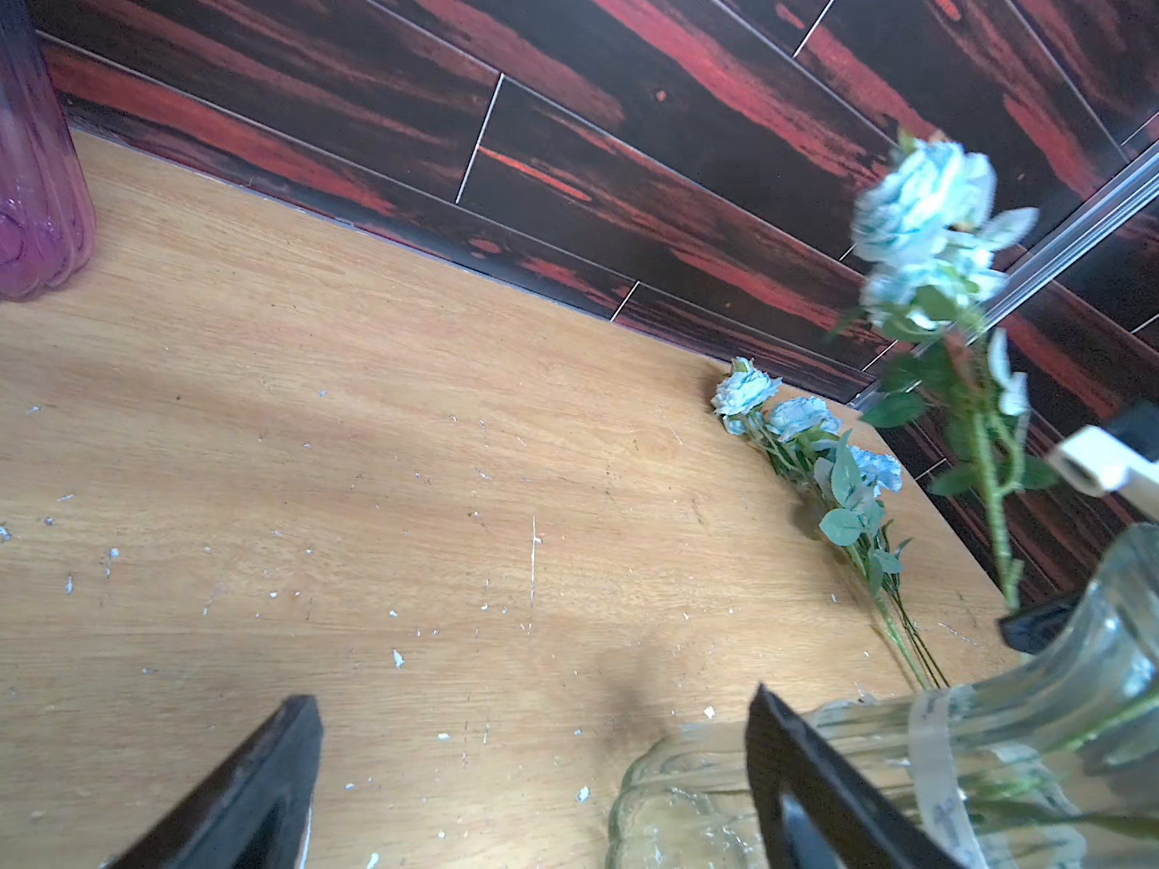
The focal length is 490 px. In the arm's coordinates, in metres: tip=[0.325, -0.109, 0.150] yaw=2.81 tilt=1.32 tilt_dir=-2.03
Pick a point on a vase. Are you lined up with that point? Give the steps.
Vase: pixel (1009, 783)
Where the gripper would land, going straight down: (354, 851)
Gap right in the image ~ 0.125 m
Gap up in the image ~ -0.003 m
Image right, in the arm's axes = (cos(yaw), sin(yaw)) = (cos(2.81), sin(2.81)) = (-0.946, 0.326)
Image up, in the arm's axes = (-sin(yaw), cos(yaw)) = (-0.326, -0.946)
Move = gap right * image right + gap up * image up = 0.125 * (-0.946, 0.326) + (-0.003) * (-0.326, -0.946) = (-0.117, 0.044) m
New position = tip + move = (0.325, -0.109) + (-0.117, 0.044) = (0.208, -0.065) m
Length of the move = sqrt((-0.117)**2 + 0.044**2) = 0.125 m
Lined up (within 0.02 m)? 0.125 >= 0.02, so no
